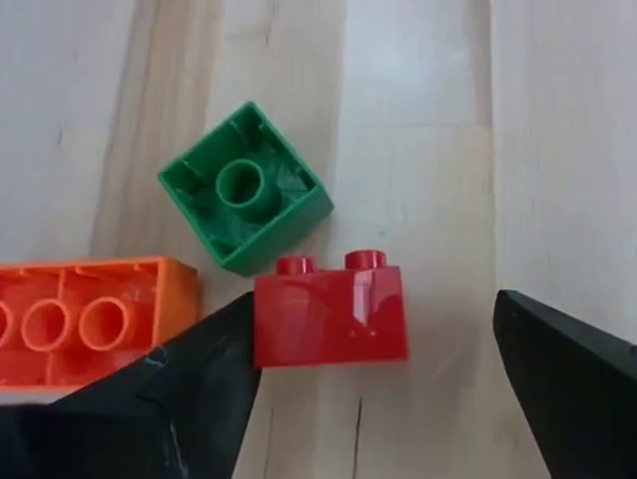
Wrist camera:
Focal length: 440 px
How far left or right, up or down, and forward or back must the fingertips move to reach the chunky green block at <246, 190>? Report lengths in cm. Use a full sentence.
I can touch the chunky green block at <246, 190> with my fingertips by moving 3.9 cm to the left, 2.6 cm up and 2.0 cm forward.

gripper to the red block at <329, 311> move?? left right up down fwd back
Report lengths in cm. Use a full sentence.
The move that takes the tool tip to the red block at <329, 311>, in its own frame, is 1.5 cm to the left, 0.9 cm up and 1.5 cm back.

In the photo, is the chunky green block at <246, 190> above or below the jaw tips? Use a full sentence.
The chunky green block at <246, 190> appears above the jaw tips in the photo.

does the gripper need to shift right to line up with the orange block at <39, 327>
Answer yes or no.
No

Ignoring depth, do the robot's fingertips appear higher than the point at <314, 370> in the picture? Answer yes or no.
Yes.

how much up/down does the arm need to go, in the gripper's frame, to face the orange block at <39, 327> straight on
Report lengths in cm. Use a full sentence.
In the end effector frame, the vertical misalignment between the approach axis and the orange block at <39, 327> is 0.5 cm down.

